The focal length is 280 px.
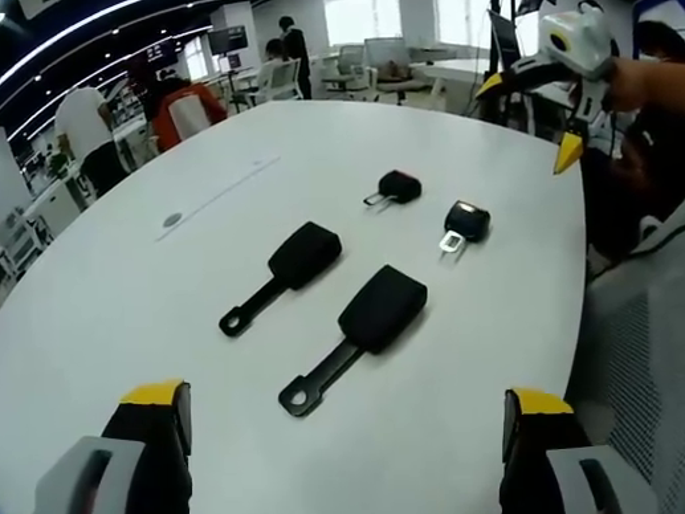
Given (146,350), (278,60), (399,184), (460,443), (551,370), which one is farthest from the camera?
(278,60)

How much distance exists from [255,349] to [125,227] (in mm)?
451

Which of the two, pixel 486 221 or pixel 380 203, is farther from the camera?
pixel 380 203

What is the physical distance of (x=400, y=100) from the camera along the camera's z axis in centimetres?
235.2

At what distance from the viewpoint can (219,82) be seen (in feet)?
9.463

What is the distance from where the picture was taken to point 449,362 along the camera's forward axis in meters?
0.216

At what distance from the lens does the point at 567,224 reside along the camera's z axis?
1.019ft

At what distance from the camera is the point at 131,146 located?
2037mm

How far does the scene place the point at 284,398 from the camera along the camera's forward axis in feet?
0.674

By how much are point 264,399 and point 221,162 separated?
0.550 metres

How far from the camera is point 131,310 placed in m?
0.293

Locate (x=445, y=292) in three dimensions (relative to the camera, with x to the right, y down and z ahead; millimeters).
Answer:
(104, 36, 267)

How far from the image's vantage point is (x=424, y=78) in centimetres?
229.8

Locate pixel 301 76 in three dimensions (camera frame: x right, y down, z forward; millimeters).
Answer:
(-458, -1988, 2602)

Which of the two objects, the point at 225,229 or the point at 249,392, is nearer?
the point at 249,392

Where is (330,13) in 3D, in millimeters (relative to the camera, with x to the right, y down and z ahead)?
(-240, -4547, 3780)

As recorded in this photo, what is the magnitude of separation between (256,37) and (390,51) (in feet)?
12.030

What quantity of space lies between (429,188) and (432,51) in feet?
14.885

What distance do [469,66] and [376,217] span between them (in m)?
2.217

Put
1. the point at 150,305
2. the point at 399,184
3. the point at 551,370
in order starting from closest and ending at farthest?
the point at 551,370 → the point at 150,305 → the point at 399,184

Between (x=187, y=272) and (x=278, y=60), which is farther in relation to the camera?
(x=278, y=60)

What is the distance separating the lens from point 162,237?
1.313 feet

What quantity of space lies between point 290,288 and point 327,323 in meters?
0.060
